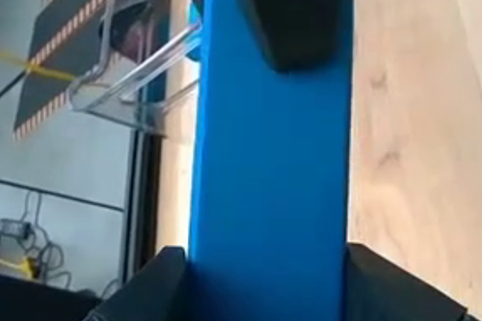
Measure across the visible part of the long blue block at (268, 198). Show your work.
True span ≈ 2.7 cm
Edge pixels: (194, 195), (346, 203)
Apparent span = √((346 - 194)² + (203 - 195)²) = 152 px
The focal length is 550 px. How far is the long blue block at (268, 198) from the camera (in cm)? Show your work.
Depth = focal length × true span / apparent span = 550 × 2.7 / 152 = 9.8 cm
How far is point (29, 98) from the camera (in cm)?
329.1
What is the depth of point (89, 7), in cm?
295.4
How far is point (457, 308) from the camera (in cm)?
7.4
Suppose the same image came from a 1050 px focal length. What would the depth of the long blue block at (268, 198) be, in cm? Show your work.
Depth = focal length × true span / apparent span = 1050 × 2.7 / 152 = 18.7 cm
